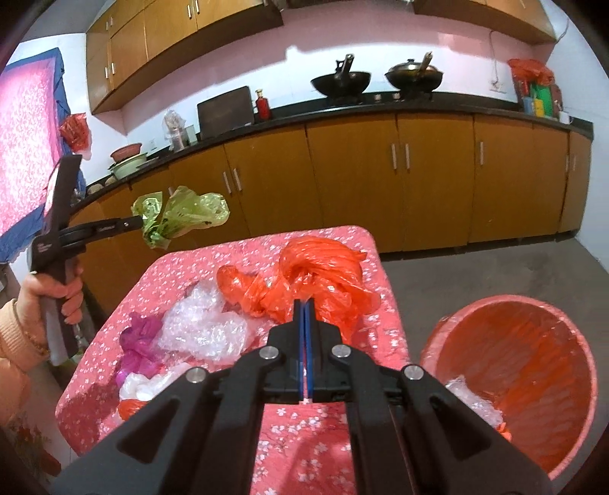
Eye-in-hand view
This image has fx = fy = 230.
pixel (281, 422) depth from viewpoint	182 mm
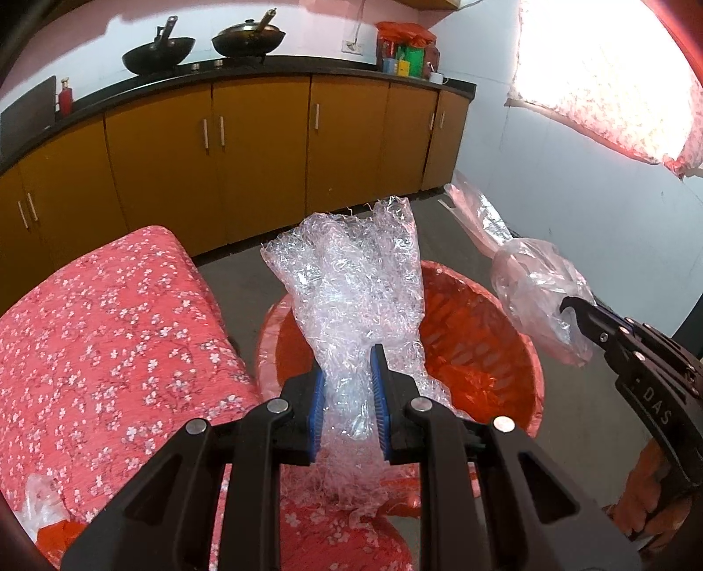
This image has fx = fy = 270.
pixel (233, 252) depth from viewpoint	1111 mm
